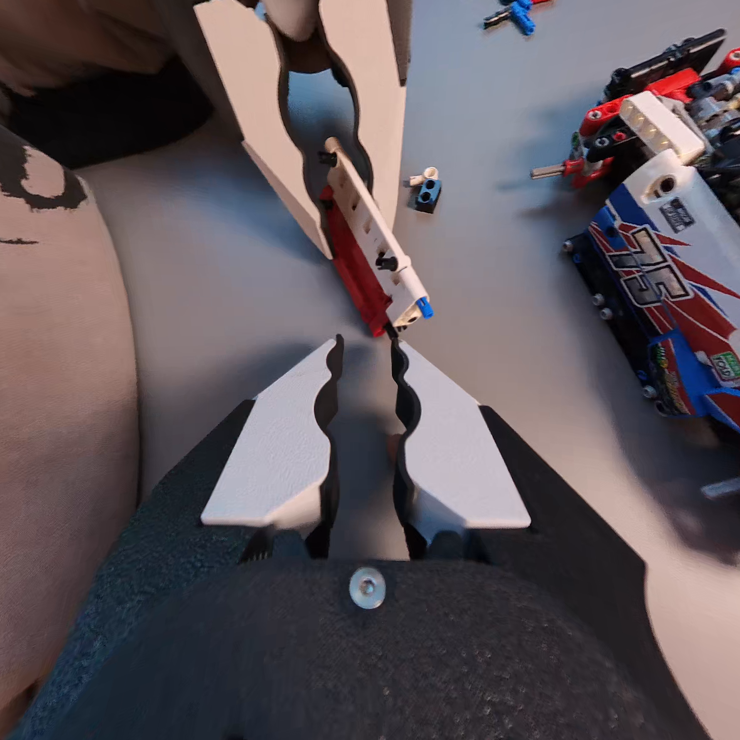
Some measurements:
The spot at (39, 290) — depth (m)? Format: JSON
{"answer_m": 0.163}
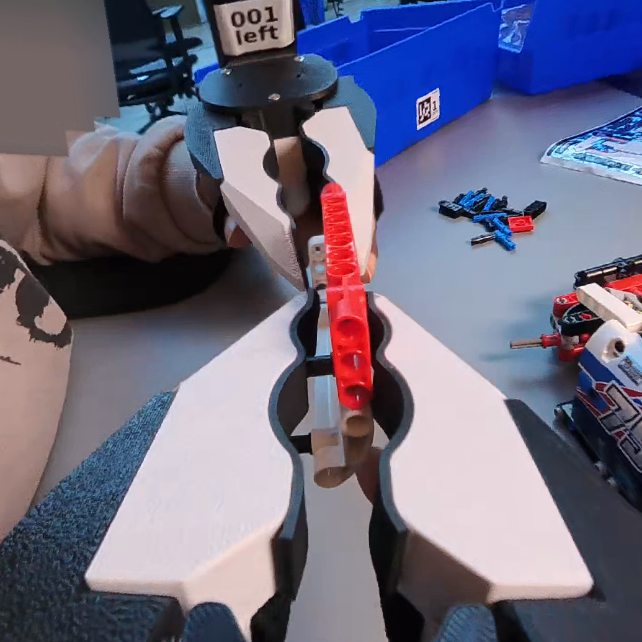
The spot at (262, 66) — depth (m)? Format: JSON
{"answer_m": 0.279}
